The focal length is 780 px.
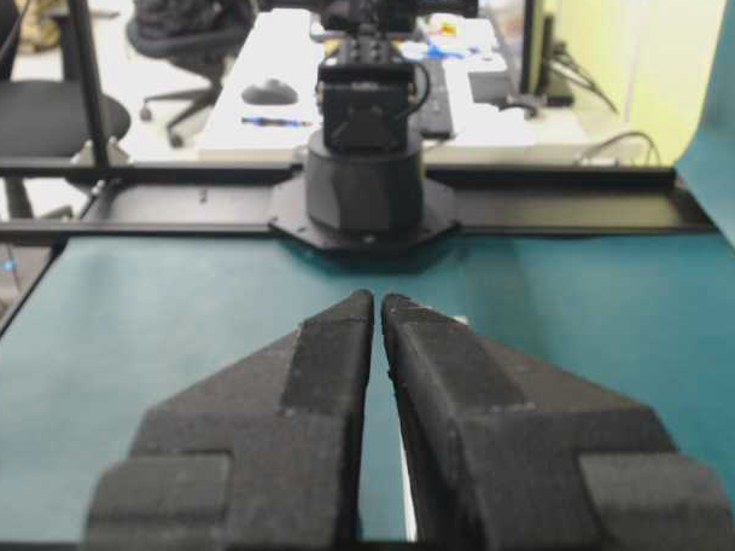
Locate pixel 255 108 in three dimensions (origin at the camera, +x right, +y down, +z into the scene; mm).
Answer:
(-170, -253, 1193)

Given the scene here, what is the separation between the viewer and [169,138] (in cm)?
329.6

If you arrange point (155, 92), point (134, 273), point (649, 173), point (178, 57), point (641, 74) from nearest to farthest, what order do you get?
point (134, 273)
point (649, 173)
point (641, 74)
point (178, 57)
point (155, 92)

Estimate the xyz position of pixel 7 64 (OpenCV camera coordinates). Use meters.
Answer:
(-1.012, -0.593, 2.211)

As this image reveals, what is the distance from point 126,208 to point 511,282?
16.90 inches

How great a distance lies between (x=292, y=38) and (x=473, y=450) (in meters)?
1.588

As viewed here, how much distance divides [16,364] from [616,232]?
60.1 cm

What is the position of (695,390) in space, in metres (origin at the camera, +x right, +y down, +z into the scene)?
(0.257, 0.090, 0.614)

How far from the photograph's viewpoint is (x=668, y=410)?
1.943 ft

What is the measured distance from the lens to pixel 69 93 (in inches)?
83.88

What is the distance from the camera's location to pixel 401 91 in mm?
705

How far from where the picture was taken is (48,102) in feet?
6.775

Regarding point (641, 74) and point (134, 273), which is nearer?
point (134, 273)

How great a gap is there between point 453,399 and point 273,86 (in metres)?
1.200

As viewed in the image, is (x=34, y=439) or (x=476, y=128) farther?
(x=476, y=128)

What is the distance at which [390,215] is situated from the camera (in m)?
0.776

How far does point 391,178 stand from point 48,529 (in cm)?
43.1

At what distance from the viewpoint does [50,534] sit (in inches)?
18.69

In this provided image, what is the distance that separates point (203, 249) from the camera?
79.6 cm

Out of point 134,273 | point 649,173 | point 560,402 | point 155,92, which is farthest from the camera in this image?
point 155,92

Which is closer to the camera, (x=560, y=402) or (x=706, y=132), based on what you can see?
(x=560, y=402)

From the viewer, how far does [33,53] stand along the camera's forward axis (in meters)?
3.598

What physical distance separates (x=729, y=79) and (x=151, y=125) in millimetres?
2997
